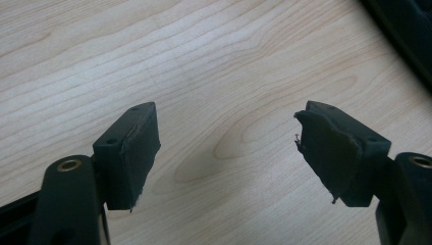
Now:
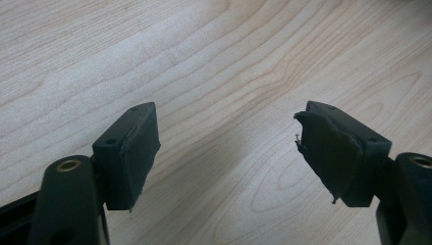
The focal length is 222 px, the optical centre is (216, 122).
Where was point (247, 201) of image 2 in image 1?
[210, 148]
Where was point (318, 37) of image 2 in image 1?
[297, 12]
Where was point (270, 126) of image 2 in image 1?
[240, 86]
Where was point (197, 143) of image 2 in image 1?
[171, 93]
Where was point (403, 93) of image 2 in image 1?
[381, 70]
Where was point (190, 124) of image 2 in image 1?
[167, 76]
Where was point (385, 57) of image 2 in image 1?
[365, 35]
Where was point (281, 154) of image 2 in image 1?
[247, 111]
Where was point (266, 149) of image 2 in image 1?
[233, 105]
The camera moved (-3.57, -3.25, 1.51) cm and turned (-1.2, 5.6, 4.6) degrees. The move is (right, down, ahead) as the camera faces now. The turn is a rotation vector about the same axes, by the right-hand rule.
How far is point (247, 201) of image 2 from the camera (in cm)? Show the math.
Match in image 1: (210, 148)
Lens distortion: small
Corrected for the turn = (210, 148) rotated by (1.2, -5.6, -4.6) degrees = (190, 145)
Parallax in x = 190 - 247 = -57 px
Pixels from centre = 190 - 216 = -26 px
Depth = (focal length · move right - pixels from centre · move ahead) / parallax = (222 · (-3.57) - (-26) · 1.51) / (-57) = (-792.54 - (-39.26)) / (-57) = -753.28 / (-57) = 13.2 cm
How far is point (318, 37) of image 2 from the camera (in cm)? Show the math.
Match in image 1: (297, 12)
Lens distortion: small
Corrected for the turn = (297, 12) rotated by (1.2, -5.6, -4.6) degrees = (265, 4)
Parallax in x = 265 - 318 = -53 px
Pixels from centre = 265 - 216 = 49 px
Depth = (focal length · move right - pixels from centre · move ahead) / parallax = (222 · (-3.57) - 49 · 1.51) / (-53) = (-792.54 - 73.99) / (-53) = -866.53 / (-53) = 16.3 cm
